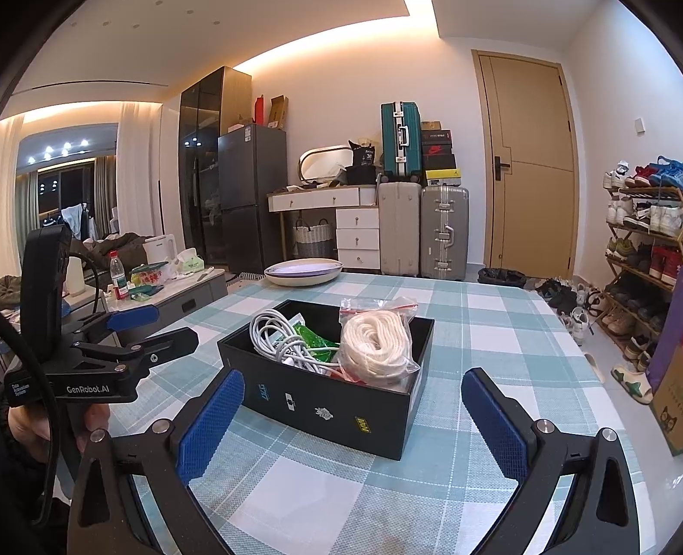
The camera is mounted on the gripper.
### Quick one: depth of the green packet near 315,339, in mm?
267 millimetres

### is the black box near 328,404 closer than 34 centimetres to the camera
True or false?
true

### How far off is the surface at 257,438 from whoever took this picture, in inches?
7.7 inches

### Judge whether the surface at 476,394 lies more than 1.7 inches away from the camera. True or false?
true

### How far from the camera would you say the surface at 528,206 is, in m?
1.824 metres

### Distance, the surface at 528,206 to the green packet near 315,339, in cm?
236.4 centimetres

